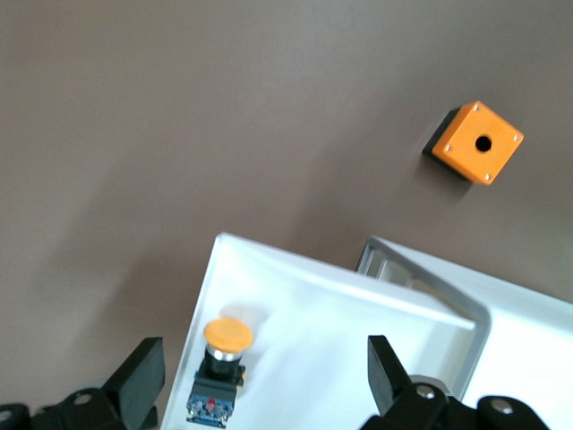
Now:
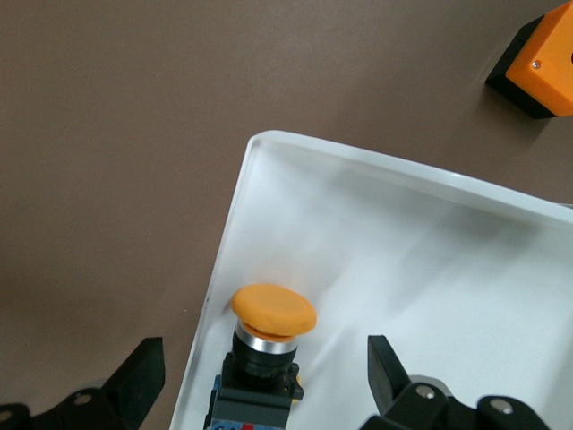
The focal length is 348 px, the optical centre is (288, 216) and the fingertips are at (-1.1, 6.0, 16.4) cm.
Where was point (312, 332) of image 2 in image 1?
[255, 347]
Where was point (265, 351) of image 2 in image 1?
[221, 359]
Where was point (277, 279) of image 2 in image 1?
[234, 315]
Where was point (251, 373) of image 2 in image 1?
[213, 370]
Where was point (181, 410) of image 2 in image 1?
[175, 391]
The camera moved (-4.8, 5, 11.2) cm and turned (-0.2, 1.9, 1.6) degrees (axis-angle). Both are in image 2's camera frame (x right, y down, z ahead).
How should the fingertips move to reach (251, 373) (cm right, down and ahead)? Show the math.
Same point in image 1: (213, 370)
Lens distortion: small
Without the rotation = (213, 370) rotated by (0.2, -1.9, -1.6) degrees = (205, 372)
Shift in x = 205 - 251 = -46 px
Pixels from centre = 205 - 288 = -83 px
Depth = (focal length * move right - pixels from centre * move ahead) / shift = (348 * (-4.8) - (-83) * 11.2) / (-46) = (-1670.4 - (-929.6)) / (-46) = -740.8 / (-46) = 16.1 cm
Right of the camera = (x - centre x) * depth / focal length = (251 - 288) * 16.1 / 348 = -1.7 cm
Down from the camera = (y - centre y) * depth / focal length = (373 - 216) * 16.1 / 348 = 7.3 cm
From the fingertips = (right, down, depth) - fingertips = (-1.7, 7.3, 16.1) - (-1.1, 6.0, 16.4) = (-0.6, 1.3, -0.3) cm
Would closing now pinch that exact spot? maybe
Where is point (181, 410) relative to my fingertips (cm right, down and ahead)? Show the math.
Same point in image 1: (175, 391)
Lens distortion: small
Without the rotation = (175, 391) rotated by (0.2, -1.9, -1.6) degrees = (167, 395)
Shift in y = 395 - 410 = -15 px
Pixels from centre = 395 - 216 = 179 px
Depth = (focal length * move down - pixels from centre * move ahead) / shift = (348 * 5 - 179 * 11.2) / (-15) = (1740 - 2004.8) / (-15) = -264.8 / (-15) = 17.7 cm
Right of the camera ≈ -5.5 cm
Down from the camera ≈ 10.0 cm
From the fingertips = (right, down, depth) - fingertips = (-5.5, 10.0, 17.7) - (-1.1, 6.0, 16.4) = (-4.4, 4.0, 1.3) cm
Would closing now pinch that exact spot? no
